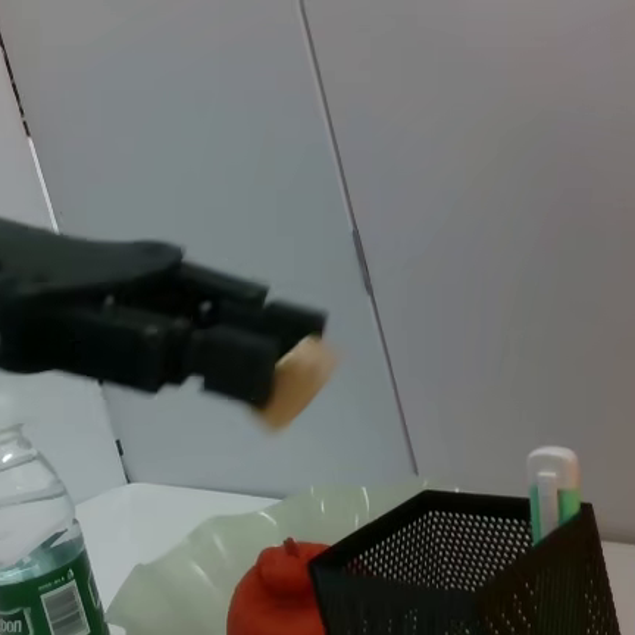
Q1. longest dimension the green-and-white stick
In cm, please. Round it.
A1. Physically, the green-and-white stick is about 3 cm in length.

Q2. At what distance from the camera does the pen holder appear? In cm, please. Round it.
A2. The pen holder lies at roughly 27 cm from the camera.

Q3. Distance between the pen holder at x=468, y=603 and the green-and-white stick at x=549, y=496 please
In cm, please. Round it.
A3. In the real scene, the pen holder and the green-and-white stick are separated by 6 cm, point to point.

Q4. Camera-to-green-and-white stick range? In cm, please. Round it.
A4. As far as I can tell, the green-and-white stick is 30 cm from the camera.

